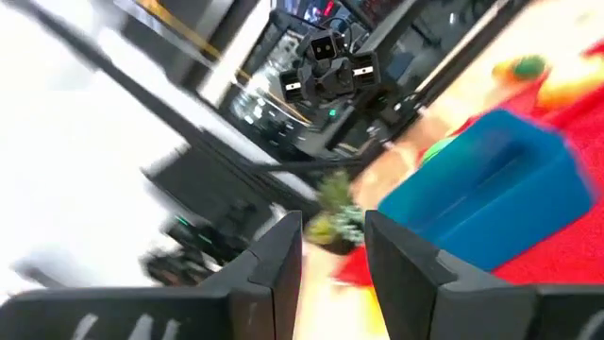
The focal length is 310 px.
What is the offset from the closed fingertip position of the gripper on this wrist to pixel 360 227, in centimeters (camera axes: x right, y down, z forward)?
(7.3, 7.1, 37.9)

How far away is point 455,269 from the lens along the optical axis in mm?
64

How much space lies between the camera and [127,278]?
2721mm

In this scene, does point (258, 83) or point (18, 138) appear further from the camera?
point (258, 83)

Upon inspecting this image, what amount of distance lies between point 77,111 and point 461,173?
3.718 meters

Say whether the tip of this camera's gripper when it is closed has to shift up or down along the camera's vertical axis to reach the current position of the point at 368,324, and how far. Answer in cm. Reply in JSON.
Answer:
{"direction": "down", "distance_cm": 16.8}

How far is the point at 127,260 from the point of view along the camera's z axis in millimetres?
2749

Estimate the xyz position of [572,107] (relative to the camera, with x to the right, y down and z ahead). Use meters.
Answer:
(0.278, -0.067, 0.320)

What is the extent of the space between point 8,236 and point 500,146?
11.587 ft

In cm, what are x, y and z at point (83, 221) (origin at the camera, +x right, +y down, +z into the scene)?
(-201.5, 45.1, 271.6)

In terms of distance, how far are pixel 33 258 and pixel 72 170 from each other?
795mm

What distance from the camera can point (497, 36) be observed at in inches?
24.62

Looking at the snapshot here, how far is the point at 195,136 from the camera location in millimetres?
760

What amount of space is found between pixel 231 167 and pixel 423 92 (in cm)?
50.1

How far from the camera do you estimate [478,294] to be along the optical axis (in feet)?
0.152

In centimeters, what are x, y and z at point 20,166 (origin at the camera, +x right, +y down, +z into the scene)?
(-249.1, -3.7, 262.1)

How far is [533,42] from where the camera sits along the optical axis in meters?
0.495

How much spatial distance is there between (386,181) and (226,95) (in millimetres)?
3525

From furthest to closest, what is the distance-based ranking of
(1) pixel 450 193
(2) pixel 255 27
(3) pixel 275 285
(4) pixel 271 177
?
(2) pixel 255 27
(4) pixel 271 177
(1) pixel 450 193
(3) pixel 275 285

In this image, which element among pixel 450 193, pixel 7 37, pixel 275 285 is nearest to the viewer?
pixel 275 285

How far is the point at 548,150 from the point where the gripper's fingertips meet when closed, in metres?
0.266

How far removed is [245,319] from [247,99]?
12.882ft

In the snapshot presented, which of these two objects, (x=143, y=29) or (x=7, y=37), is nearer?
(x=7, y=37)

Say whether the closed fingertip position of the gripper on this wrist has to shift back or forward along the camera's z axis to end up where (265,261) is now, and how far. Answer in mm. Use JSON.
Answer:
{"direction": "back", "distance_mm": 40}

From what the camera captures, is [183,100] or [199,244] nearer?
[199,244]

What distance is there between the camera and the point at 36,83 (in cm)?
281.7

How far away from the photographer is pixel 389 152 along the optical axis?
0.694 metres
